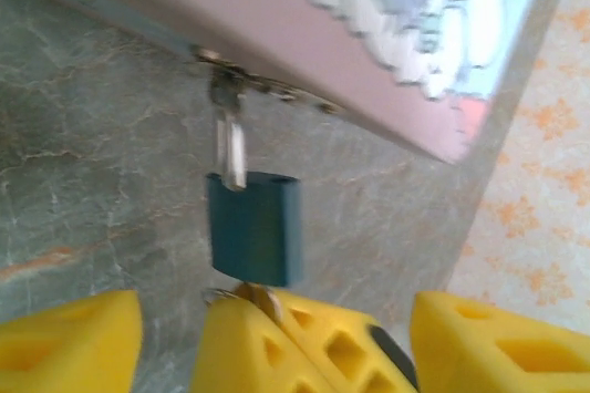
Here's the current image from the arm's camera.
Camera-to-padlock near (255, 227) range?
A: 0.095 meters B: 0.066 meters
A
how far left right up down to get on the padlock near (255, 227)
0.004 meters to the left / 0.016 meters up
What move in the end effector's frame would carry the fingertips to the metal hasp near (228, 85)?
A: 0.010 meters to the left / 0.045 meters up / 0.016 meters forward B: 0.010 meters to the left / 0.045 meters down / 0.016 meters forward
A
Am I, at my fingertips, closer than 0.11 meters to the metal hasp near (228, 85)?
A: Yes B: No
A
